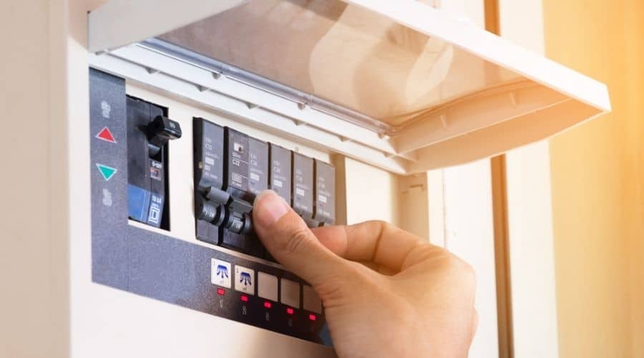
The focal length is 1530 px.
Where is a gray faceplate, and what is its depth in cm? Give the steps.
Pixel: (157, 250)
Edge pixels: (90, 69), (328, 344)
Size in the image = sqrt((328 - 90)**2 + (344 - 69)**2) = 364 px
Physical size ~ 18.7 cm
Depth = focal length * physical size / size in the image = 1530 * 18.7 / 364 = 78.6 cm
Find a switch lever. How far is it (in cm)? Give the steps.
Pixel: (162, 133)
Edge pixels: (149, 150), (172, 119)
Size in the image = sqrt((172 - 149)**2 + (150 - 119)**2) = 39 px
Physical size ~ 2.0 cm
Depth = focal length * physical size / size in the image = 1530 * 2.0 / 39 = 78.5 cm
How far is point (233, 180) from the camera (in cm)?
84.5
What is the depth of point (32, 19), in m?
0.78
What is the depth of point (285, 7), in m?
0.80
